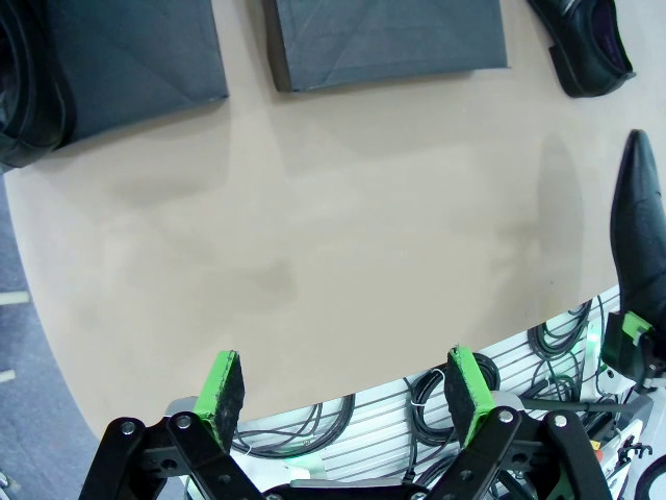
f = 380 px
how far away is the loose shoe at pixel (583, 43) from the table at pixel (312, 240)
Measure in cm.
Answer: ~39.1 cm
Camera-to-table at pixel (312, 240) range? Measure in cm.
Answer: ~35.8 cm
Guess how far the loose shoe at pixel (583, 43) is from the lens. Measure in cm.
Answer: ~31.7 cm
